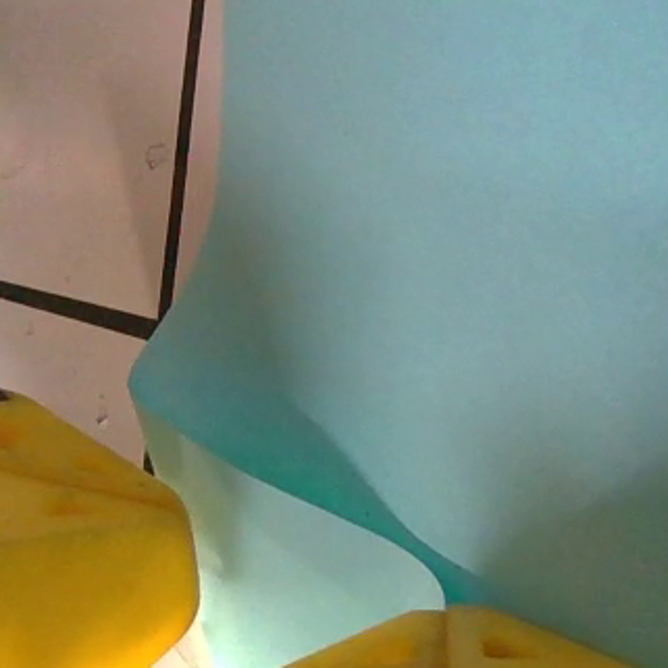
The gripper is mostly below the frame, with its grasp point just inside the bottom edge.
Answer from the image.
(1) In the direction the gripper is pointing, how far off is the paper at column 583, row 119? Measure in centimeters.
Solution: approx. 2.2cm
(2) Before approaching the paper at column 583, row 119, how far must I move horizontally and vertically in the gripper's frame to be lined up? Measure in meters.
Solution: right: 0.015m, up: 0.055m
